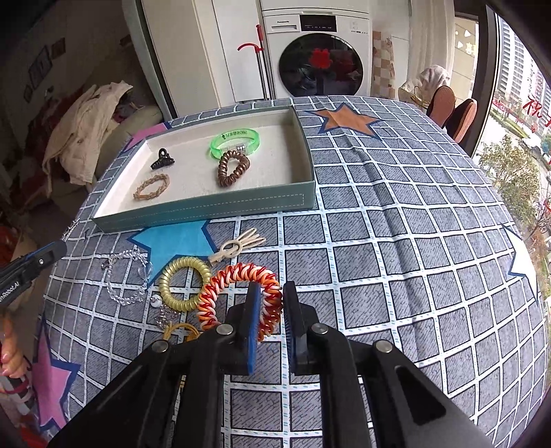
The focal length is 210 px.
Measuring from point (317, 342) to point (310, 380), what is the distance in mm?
84

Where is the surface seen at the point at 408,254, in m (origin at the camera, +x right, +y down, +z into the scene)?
(0.129, 0.018, 0.167)

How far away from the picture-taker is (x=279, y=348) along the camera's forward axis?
5.58 inches

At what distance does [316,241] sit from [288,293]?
0.333 ft

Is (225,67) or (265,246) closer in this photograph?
(265,246)

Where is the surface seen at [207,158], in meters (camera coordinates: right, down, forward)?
(-0.095, -0.116, 0.297)

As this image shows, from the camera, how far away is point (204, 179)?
26.6 cm

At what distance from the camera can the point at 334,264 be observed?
177mm

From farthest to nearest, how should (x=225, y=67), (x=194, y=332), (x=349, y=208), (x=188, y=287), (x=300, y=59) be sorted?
(x=225, y=67) > (x=300, y=59) > (x=349, y=208) > (x=188, y=287) > (x=194, y=332)

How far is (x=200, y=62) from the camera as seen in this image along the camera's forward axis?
0.725 meters

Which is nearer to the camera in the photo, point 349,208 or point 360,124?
point 349,208

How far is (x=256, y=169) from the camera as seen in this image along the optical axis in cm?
26.3

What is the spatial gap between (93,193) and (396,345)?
0.541 meters

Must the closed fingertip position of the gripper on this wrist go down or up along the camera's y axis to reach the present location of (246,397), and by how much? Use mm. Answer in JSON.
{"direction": "down", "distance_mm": 81}

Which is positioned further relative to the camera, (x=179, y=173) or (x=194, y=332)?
(x=179, y=173)

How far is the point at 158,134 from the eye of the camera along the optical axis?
339mm

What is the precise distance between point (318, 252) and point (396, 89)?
1494 millimetres

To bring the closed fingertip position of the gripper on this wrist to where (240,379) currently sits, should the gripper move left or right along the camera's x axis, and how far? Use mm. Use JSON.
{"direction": "left", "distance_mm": 23}

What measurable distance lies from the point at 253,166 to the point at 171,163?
146 millimetres

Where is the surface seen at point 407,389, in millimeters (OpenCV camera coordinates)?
(45, 50, 44)

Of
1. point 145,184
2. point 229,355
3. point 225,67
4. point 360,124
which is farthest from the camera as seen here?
point 225,67

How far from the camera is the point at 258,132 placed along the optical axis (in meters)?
0.327

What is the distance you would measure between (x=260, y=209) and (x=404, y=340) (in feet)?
0.591

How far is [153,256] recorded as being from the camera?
0.682 feet

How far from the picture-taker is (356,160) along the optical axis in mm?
255

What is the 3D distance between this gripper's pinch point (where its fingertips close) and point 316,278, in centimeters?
5.7

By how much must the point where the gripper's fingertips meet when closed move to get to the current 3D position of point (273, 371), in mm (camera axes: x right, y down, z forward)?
(2, 62, 2)
